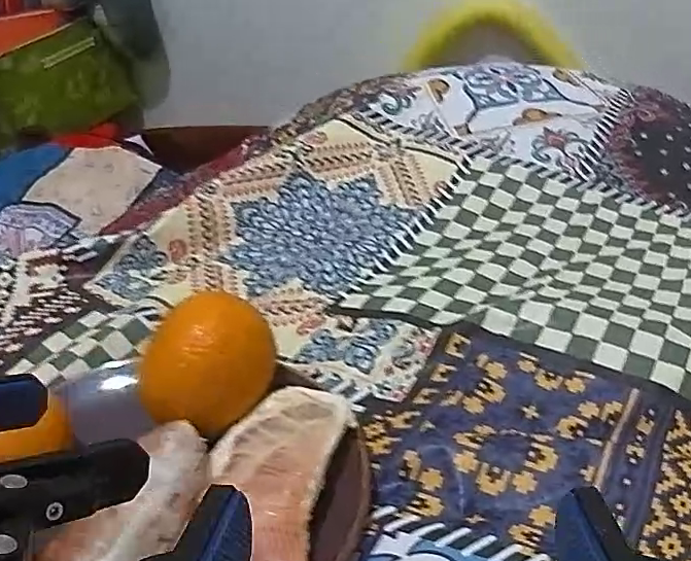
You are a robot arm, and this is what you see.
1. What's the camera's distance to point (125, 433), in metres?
0.280 m
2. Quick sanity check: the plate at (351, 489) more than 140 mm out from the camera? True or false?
True
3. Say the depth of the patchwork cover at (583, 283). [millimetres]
347 mm
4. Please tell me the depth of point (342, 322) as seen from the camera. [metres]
0.344 m
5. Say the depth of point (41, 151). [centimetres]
104.1 cm
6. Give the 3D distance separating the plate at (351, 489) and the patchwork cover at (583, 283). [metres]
0.196 m
